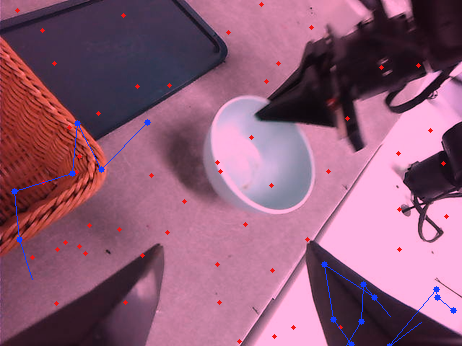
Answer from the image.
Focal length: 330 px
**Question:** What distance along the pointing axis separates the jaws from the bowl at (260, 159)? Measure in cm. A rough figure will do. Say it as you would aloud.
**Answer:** Twenty-six centimetres.

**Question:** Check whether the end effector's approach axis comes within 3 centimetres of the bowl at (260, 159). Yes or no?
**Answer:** No.

